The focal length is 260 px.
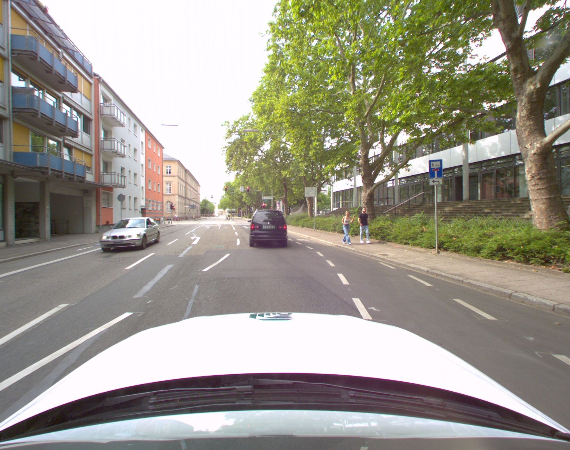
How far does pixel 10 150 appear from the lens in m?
11.5

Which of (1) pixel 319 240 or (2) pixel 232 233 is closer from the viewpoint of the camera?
(1) pixel 319 240

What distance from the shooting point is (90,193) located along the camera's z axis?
1902 centimetres

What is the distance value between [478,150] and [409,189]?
29.3ft

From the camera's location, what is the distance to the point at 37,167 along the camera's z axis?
11.8m

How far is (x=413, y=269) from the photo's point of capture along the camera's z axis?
25.7ft

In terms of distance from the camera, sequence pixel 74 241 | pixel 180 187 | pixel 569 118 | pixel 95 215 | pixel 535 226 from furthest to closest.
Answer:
pixel 180 187, pixel 95 215, pixel 74 241, pixel 535 226, pixel 569 118

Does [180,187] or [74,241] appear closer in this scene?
[74,241]

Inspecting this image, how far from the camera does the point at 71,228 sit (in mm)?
18935

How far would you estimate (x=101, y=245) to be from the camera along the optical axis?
43.6 feet

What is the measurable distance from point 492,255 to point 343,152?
34.3 ft

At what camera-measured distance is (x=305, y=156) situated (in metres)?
21.8

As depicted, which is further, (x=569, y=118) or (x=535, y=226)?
(x=535, y=226)

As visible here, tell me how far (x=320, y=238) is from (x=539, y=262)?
32.5 feet

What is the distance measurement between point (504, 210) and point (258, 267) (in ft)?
48.5

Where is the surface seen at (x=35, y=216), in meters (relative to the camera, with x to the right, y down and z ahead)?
(-14.06, -0.47, 13.85)

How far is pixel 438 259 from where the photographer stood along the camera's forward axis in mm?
8564

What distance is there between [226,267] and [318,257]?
11.4 feet

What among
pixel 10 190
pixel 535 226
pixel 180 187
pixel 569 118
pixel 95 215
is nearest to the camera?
pixel 569 118

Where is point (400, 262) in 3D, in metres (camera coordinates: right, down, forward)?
(3.54, 1.14, 8.55)

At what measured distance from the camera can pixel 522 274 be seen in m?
6.48

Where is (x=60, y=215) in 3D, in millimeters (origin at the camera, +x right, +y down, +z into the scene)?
(-17002, -664, 18725)

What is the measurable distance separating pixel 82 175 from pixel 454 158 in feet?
95.7
